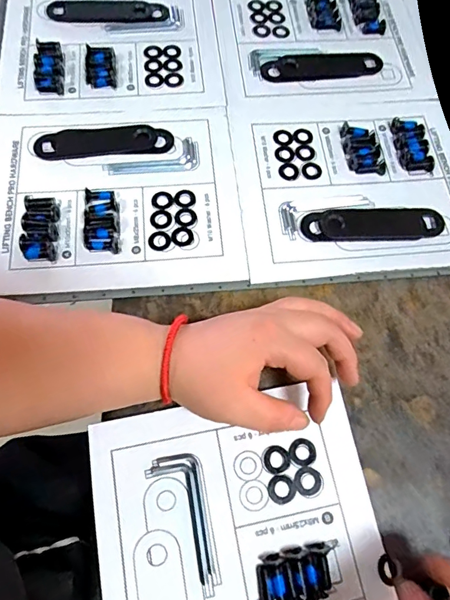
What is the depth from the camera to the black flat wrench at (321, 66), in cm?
46.9
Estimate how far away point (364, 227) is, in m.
0.398
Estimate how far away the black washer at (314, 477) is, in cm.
32.0
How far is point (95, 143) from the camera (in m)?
0.420
